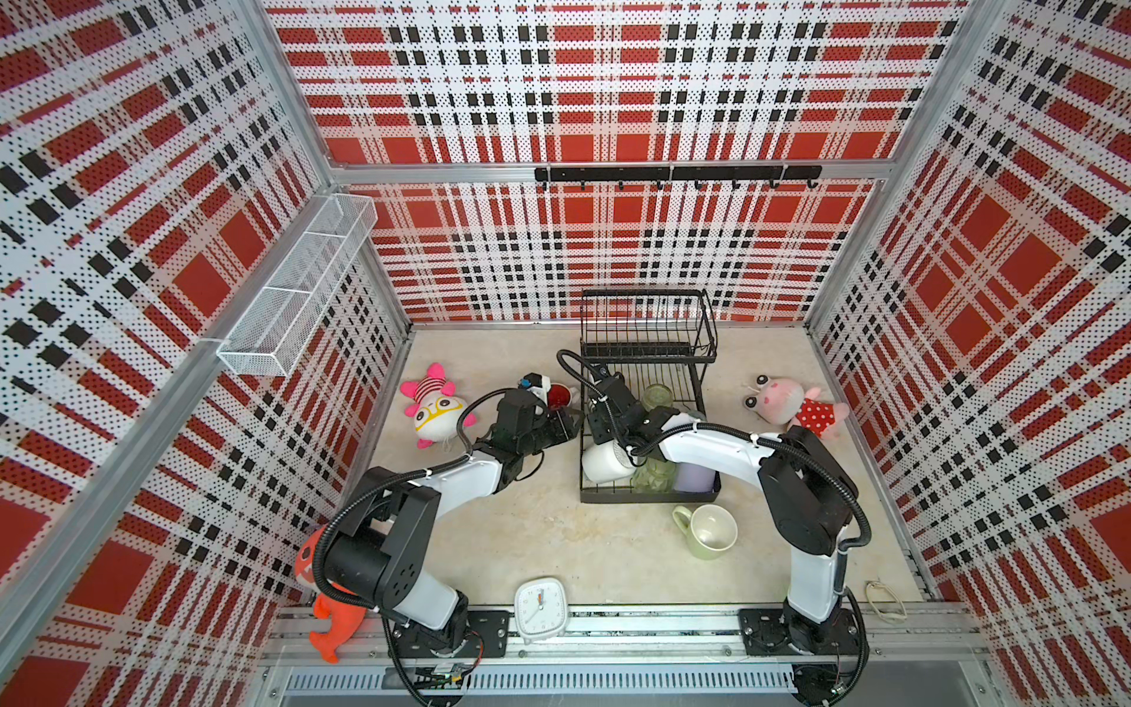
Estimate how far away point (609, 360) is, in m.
0.824
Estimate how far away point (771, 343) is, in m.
1.206
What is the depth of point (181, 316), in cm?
60.0
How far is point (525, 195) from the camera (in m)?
0.979
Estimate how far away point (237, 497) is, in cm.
69.0
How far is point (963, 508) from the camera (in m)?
0.779
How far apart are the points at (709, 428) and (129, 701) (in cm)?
80.4
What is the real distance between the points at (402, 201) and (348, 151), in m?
0.136
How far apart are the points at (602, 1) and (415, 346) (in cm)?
90.0
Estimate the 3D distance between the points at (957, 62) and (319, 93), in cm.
115.1
